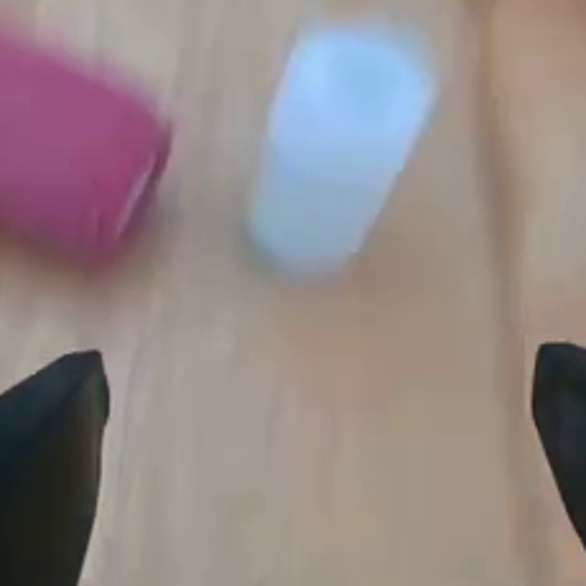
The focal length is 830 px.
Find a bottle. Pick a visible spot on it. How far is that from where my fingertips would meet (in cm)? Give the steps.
Where the fingertips would meet: pixel (322, 375), depth ≈ 11.0 cm
Bottle: pixel (335, 141), depth ≈ 17.7 cm
Ahead = object depth − fingertip depth = 17.7 − 11.0 = 6.7 cm
Right of the fingertips ≈ 0.9 cm
Down from the fingertips ≈ -3.8 cm
Distance = √(ahead² + right² + down²) = √(6.7² + 0.9² + (-3.8)²) = 7.8 cm
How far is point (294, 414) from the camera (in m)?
0.202
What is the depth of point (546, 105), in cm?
27.1
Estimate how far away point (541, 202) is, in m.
0.249
